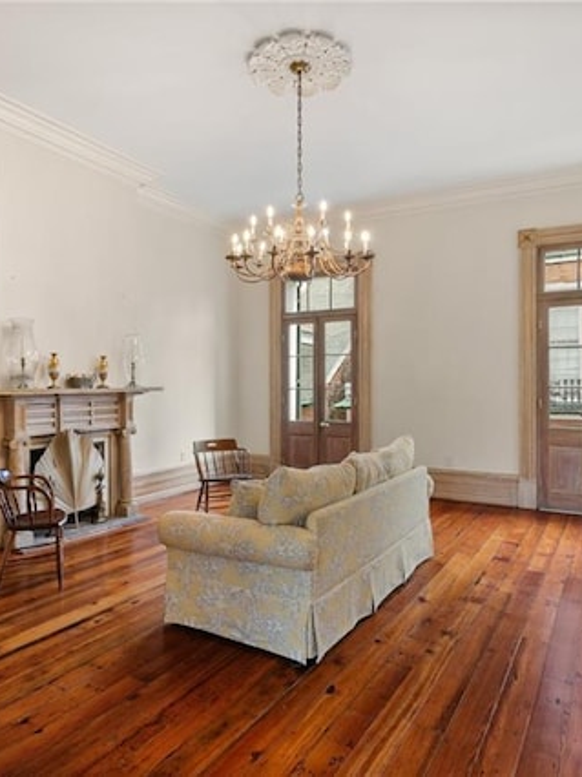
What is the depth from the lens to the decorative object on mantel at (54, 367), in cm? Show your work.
Edges: (53, 351), (53, 387)
Actual size parallel to the image plane ≈ 33.0 cm
Size in the image = 387 - 351 = 36 px
Focal length ≈ 580 px
Depth = focal length × actual size / size in the image = 580 × 33.0 / 36 = 531.7 cm
